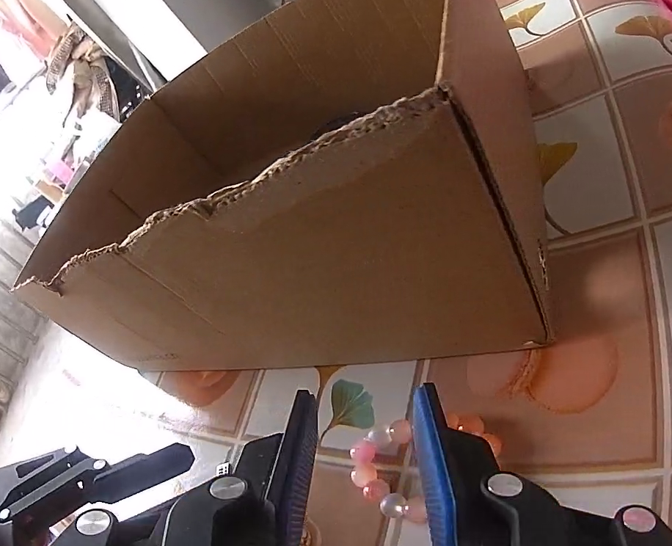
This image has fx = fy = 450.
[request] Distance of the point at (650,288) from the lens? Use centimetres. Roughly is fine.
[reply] The range from the camera to the point at (650,288) is 14 cm.
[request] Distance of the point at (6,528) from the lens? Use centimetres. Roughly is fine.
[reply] The range from the camera to the point at (6,528) is 14 cm.
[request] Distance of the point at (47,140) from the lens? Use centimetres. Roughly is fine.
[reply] The range from the camera to the point at (47,140) is 231 cm.
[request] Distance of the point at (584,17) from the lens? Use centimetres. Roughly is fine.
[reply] The range from the camera to the point at (584,17) is 25 cm.
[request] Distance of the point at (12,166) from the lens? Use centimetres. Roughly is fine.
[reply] The range from the camera to the point at (12,166) is 212 cm.
